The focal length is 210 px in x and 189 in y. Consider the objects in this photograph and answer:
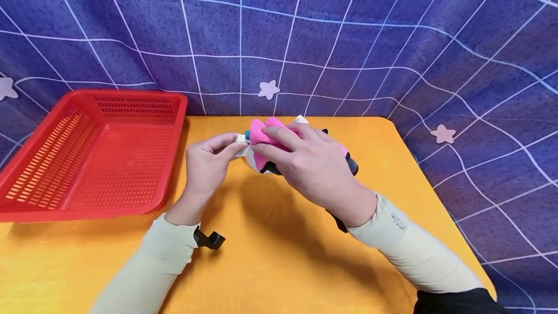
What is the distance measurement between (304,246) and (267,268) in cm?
9.0

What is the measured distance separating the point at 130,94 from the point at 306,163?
21.17 inches

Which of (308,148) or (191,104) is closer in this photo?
(308,148)

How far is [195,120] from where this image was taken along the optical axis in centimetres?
62.2

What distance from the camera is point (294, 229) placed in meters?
0.463

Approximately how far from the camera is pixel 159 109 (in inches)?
21.97

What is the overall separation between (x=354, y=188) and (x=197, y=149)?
9.45 inches

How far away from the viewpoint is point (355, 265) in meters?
0.432

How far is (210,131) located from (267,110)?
7.24 inches

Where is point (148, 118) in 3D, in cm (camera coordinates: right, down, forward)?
(-37.5, -11.7, 57.2)

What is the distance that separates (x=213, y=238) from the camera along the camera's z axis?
0.347 m

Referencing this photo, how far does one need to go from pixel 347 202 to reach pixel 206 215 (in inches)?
13.03

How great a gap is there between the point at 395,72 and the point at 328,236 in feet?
1.766

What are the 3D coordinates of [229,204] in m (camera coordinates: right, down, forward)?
(-0.125, 0.120, 0.477)

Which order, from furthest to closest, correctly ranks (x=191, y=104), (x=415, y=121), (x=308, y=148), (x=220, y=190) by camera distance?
(x=415, y=121) → (x=191, y=104) → (x=220, y=190) → (x=308, y=148)

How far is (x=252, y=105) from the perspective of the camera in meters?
0.621

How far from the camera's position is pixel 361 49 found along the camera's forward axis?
49.9 cm

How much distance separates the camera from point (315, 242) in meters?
0.452

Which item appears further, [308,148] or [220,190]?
[220,190]

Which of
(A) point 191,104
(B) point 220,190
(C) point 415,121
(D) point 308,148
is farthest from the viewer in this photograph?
(C) point 415,121

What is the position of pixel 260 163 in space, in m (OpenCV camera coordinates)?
(-0.035, 0.011, 0.302)

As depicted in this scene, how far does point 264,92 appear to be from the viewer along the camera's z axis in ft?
1.916

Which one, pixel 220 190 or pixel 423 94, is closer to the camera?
pixel 220 190
